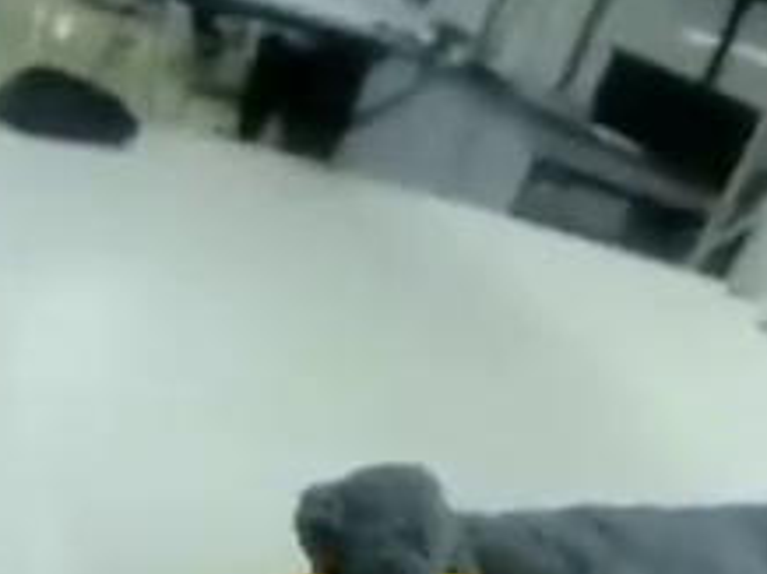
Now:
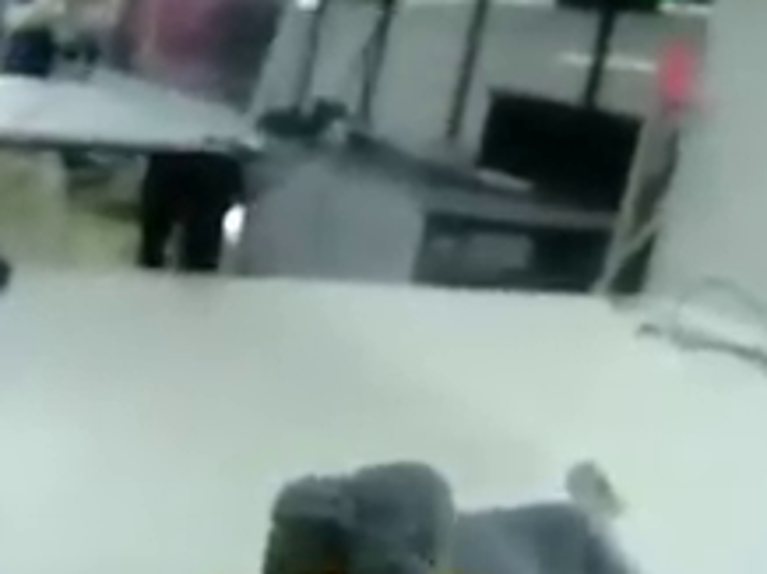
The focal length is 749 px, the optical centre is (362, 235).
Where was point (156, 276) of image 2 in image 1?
[277, 158]
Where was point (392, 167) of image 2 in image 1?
[508, 102]
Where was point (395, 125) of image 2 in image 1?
[513, 62]
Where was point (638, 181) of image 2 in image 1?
[746, 172]
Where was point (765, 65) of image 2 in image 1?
out of view
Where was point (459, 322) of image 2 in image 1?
[591, 276]
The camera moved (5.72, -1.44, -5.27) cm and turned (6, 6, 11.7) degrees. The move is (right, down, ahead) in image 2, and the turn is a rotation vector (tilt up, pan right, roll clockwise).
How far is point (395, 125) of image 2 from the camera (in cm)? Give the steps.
Same point in image 1: (513, 62)
Lens distortion: small
With the camera's turn undone = (513, 62) rotated by (-6, -6, -11.7) degrees = (402, 126)
Shift in x = 402 - 395 = 7 px, too small to triangulate
Estimated depth ≈ 545.5 cm
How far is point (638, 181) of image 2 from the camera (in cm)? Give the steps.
Same point in image 1: (746, 172)
Lens distortion: too large to triangulate
Estimated depth ≈ 310.1 cm
